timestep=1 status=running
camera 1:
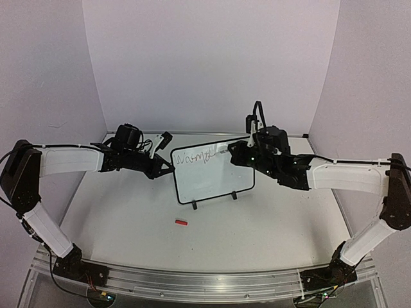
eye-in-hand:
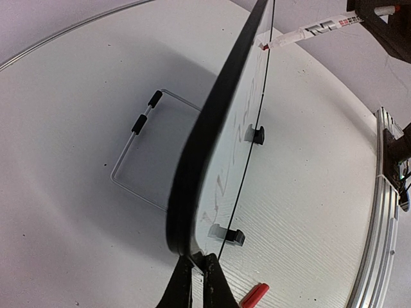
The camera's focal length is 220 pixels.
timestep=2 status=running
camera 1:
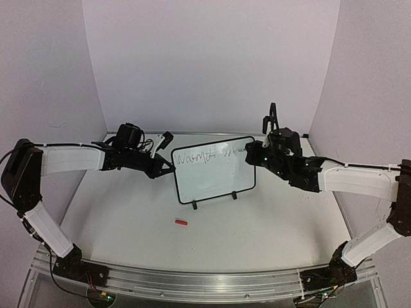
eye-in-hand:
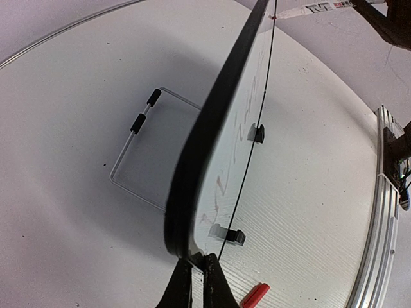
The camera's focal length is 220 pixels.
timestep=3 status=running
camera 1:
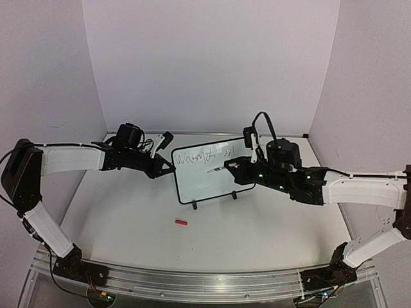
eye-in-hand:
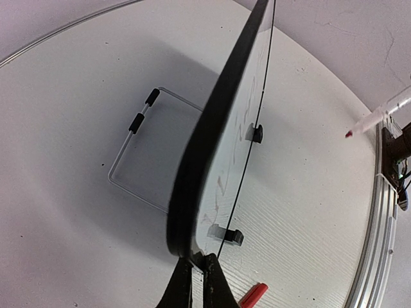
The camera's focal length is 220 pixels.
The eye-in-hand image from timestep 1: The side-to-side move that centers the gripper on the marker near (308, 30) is three inches to the right.
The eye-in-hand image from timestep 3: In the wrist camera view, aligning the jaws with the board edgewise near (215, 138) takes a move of zero inches to the right and three inches up.
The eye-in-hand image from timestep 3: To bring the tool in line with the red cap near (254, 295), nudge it right.
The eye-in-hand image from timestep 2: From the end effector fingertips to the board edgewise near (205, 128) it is three inches.
